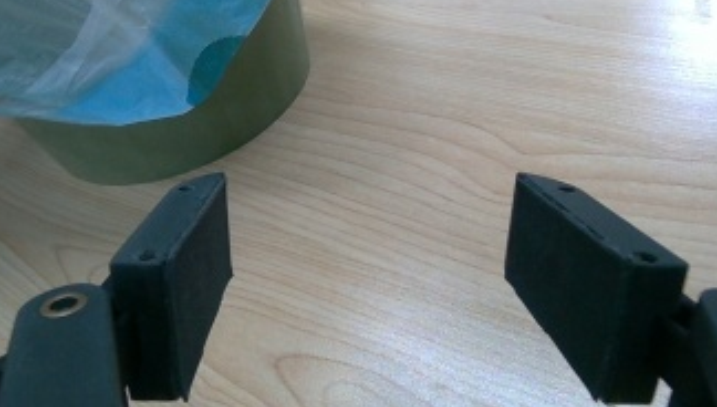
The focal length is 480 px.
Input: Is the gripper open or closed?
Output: The gripper is open, with a wide gap between its two jaws.
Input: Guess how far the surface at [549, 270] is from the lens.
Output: 4 inches
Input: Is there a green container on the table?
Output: Yes, there is a green container at the top left of the photo.
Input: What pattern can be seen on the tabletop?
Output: The tabletop has a pale wood-grain pattern with curving lines.
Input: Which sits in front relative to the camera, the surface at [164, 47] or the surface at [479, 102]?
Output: The surface at [164, 47]
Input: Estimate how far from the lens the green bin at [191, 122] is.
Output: 8 inches
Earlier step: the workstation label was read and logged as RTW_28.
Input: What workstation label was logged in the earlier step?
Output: The workstation label logged earlier was RTW_28.
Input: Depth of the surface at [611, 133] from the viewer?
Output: 8 inches
